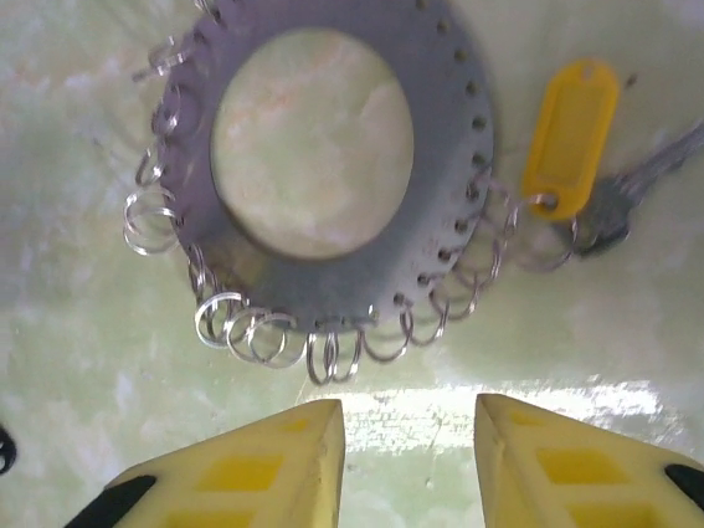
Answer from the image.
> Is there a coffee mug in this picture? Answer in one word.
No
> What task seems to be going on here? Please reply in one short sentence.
A gripper seems to be getting ready to handle a key or the ring-shaped key holder.
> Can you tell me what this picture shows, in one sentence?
Two yellow gripper fingers are over a greenish marbled surface, near a flat gray ring with small holes and metal loops around its edge and a key with a yellow tag.
> I want to know the distance between the gripper fingertips and the point @ x=571, y=137.
Roughly 3.8 in
